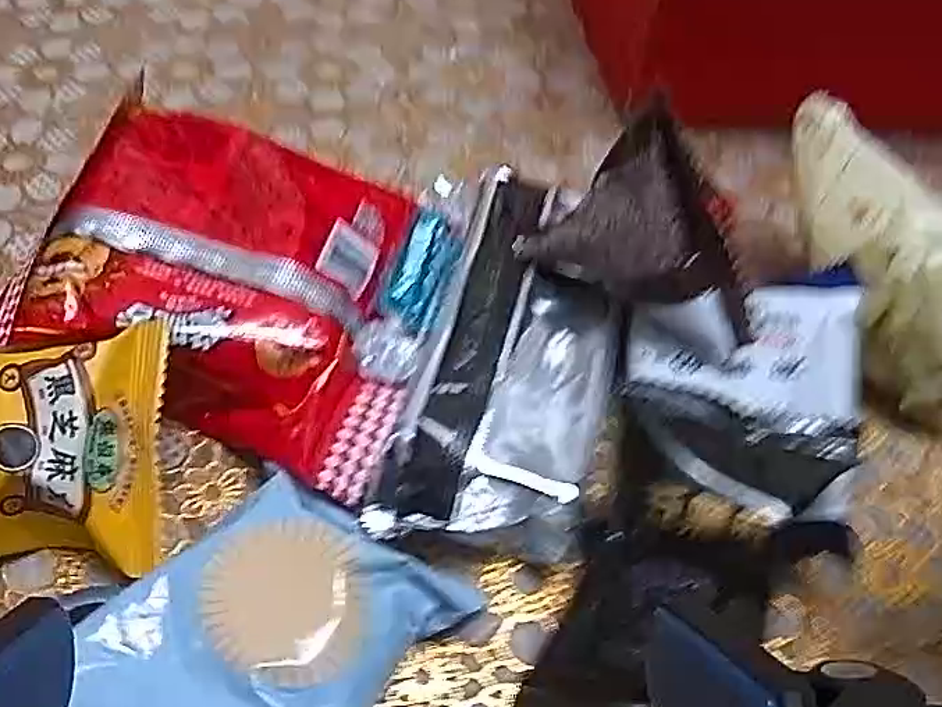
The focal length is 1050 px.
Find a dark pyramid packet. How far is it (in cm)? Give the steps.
Location: (639, 224)
Opposite edges: (593, 180), (748, 320)
Size in the image = √((748 − 593)² + (320 − 180)²) = 209 px
Real size ≈ 5.0 cm
Distance = focal length × real size / size in the image = 1050 × 5.0 / 209 = 25.1 cm
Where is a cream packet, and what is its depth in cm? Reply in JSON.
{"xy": [889, 273], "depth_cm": 23.1}
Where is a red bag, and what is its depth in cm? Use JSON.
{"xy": [221, 287], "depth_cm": 24.3}
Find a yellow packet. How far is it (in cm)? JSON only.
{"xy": [64, 450], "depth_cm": 21.7}
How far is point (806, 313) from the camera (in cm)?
23.8
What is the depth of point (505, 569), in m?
0.235
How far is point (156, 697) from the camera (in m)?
0.189
